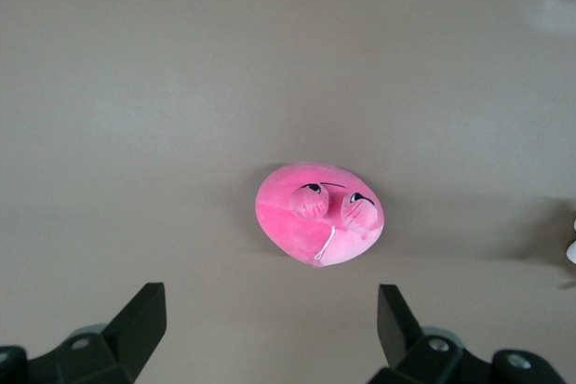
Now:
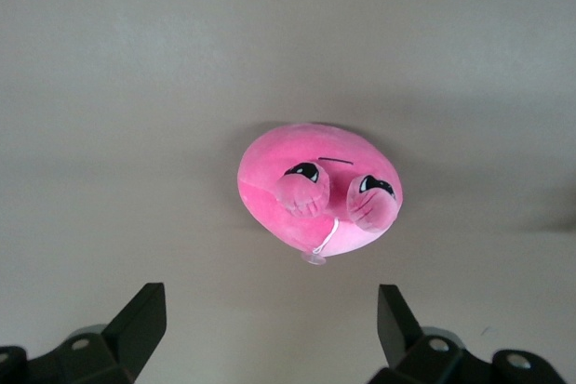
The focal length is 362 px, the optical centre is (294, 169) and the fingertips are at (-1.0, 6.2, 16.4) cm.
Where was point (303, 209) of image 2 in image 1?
[310, 211]
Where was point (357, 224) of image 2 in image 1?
[349, 227]
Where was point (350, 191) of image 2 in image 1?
[343, 203]
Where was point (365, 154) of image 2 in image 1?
[354, 182]
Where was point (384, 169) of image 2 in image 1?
[369, 195]
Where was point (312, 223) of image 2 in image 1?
[314, 232]
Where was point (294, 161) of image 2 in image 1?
[302, 184]
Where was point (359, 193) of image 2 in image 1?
[350, 203]
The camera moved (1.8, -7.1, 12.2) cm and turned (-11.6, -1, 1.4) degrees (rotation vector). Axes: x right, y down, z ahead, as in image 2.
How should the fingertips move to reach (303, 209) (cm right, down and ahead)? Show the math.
Same point in image 1: (310, 211)
Lens distortion: small
With the camera's turn undone = (310, 211) rotated by (11.6, 1, -1.4) degrees = (316, 137)
Parallax in y = 137 - 209 = -72 px
Pixels from centre = 137 - 169 = -32 px
Depth = (focal length * move down - pixels from centre * move ahead) / parallax = (362 * (-7.1) - (-32) * 12.2) / (-72) = (-2570.2 - (-390.4)) / (-72) = -2179.8 / (-72) = 30.3 cm
Right of the camera = (x - centre x) * depth / focal length = (303 - 294) * 30.3 / 362 = 0.8 cm
Down from the camera = (y - centre y) * depth / focal length = (209 - 169) * 30.3 / 362 = 3.3 cm
Offset = (right, down, depth) - fingertips = (0.8, 3.3, 30.3) - (-1.0, 6.2, 16.4) = (1.8, -2.9, 13.9) cm
Is that point where the fingertips would close? no
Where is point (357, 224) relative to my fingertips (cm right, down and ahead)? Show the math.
Same point in image 1: (349, 227)
Lens distortion: small
With the camera's turn undone = (349, 227) rotated by (11.6, 1, -1.4) degrees = (355, 152)
Parallax in y = 152 - 224 = -72 px
Pixels from centre = 152 - 169 = -17 px
Depth = (focal length * move down - pixels from centre * move ahead) / parallax = (362 * (-7.1) - (-17) * 12.2) / (-72) = (-2570.2 - (-207.4)) / (-72) = -2362.8 / (-72) = 32.8 cm
Right of the camera = (x - centre x) * depth / focal length = (357 - 294) * 32.8 / 362 = 5.7 cm
Down from the camera = (y - centre y) * depth / focal length = (224 - 169) * 32.8 / 362 = 5.0 cm
Offset = (right, down, depth) - fingertips = (5.7, 5.0, 32.8) - (-1.0, 6.2, 16.4) = (6.7, -1.2, 16.4) cm
Is that point where the fingertips would close? no
